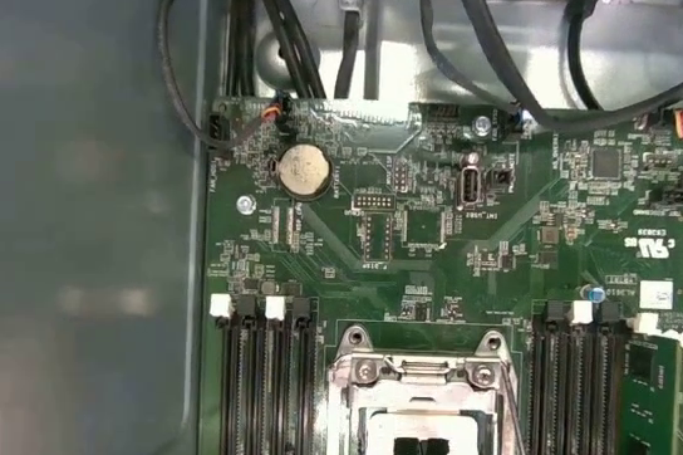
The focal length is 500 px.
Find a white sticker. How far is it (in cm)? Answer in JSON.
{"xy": [654, 292], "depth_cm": 20.3}
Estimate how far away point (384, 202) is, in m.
0.20
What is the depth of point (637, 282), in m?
0.20
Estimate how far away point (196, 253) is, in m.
0.20
